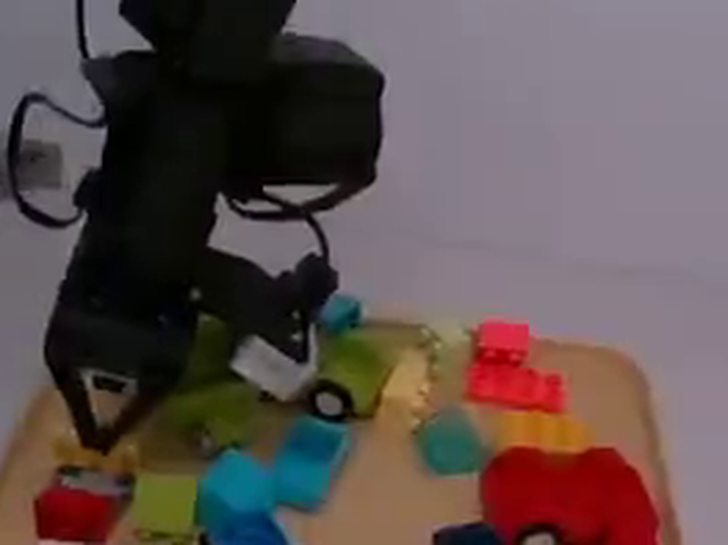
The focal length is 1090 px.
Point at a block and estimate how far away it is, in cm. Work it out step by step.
Location: (452, 446)
Edges: (433, 418), (469, 474)
Size in the image = sqrt((469 - 433)**2 + (474 - 418)**2) = 67 px
Actual size ~ 4.0 cm
Depth = focal length * actual size / size in the image = 1090 * 4.0 / 67 = 65.1 cm
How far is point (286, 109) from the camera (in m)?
0.505
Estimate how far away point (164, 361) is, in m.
0.514
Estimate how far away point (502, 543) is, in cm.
58.7
